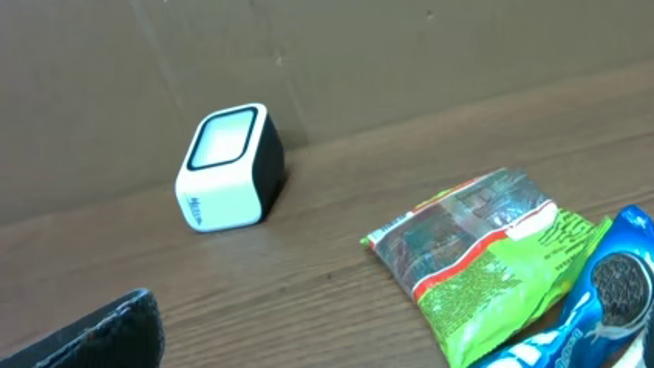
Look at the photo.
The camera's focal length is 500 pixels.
Input: For a person standing opposite the camera and facing it, which side of the packet @ (486,251) is the boxy white plastic scanner on from their point of view, right or left?
Output: right
Input: If the boxy white plastic scanner is towed to the right on screen, is it being pulled toward the packet @ (486,251)?
Output: yes
Input: Suppose the lens is sharp at the distance of the boxy white plastic scanner. Is the packet @ (486,251) blurry from being in front of the focus or behind the focus?
Output: in front of the focus
Input: Assuming the boxy white plastic scanner and the packet @ (486,251) were identical in real size, which would cover fewer pixels, the boxy white plastic scanner or the packet @ (486,251)?
Output: the boxy white plastic scanner
